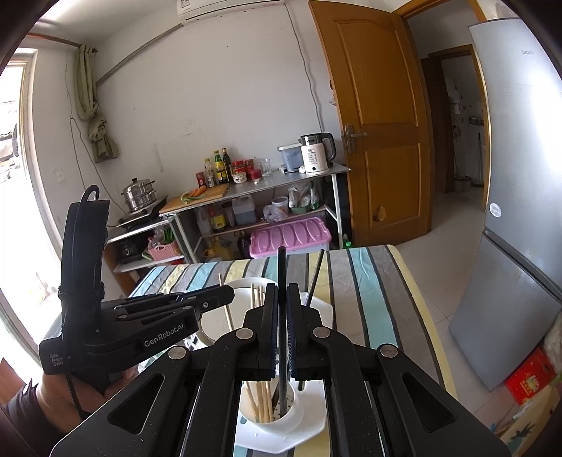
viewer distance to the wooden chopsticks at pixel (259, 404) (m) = 0.20
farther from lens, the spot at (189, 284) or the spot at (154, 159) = spot at (154, 159)
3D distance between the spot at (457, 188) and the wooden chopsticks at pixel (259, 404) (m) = 3.47
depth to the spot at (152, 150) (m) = 1.44
